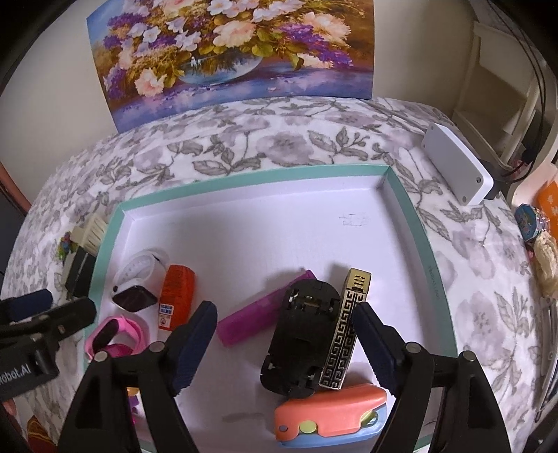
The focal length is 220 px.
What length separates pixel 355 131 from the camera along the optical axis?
0.24m

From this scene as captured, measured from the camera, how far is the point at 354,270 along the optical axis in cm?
13.8

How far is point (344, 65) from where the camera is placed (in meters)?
0.26

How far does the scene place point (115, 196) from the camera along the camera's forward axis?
238 mm

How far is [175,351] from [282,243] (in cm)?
12.2

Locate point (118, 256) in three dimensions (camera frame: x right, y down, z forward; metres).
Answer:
(-0.177, 0.012, 0.182)

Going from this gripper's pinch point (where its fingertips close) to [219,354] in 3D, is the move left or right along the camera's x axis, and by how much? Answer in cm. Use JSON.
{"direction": "left", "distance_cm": 4.7}

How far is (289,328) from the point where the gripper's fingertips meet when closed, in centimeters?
1.6

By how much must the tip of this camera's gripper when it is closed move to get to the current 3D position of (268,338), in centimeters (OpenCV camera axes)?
(-1.2, 2.8, 1.0)

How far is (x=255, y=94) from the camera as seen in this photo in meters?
0.32

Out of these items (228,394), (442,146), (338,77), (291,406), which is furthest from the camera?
(338,77)

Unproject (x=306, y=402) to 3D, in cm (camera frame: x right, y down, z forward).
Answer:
(1.3, 9.1, 10.0)

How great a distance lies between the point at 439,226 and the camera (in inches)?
6.82

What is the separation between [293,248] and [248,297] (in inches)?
2.05

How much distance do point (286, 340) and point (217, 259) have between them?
0.300 ft

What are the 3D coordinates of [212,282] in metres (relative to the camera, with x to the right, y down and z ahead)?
(-0.056, 0.030, 0.163)

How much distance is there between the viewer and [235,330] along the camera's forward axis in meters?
0.14

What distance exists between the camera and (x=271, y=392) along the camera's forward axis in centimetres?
12.0

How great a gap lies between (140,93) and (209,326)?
19.66 inches

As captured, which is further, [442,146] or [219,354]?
[442,146]

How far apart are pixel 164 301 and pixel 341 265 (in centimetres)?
13.8

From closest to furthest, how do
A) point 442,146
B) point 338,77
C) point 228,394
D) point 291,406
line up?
point 291,406
point 228,394
point 442,146
point 338,77

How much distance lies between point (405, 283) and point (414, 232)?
0.04 metres

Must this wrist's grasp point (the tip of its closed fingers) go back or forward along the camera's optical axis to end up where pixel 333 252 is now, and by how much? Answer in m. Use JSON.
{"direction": "forward", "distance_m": 0.039}

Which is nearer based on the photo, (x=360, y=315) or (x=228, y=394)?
(x=360, y=315)

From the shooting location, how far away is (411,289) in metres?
0.15
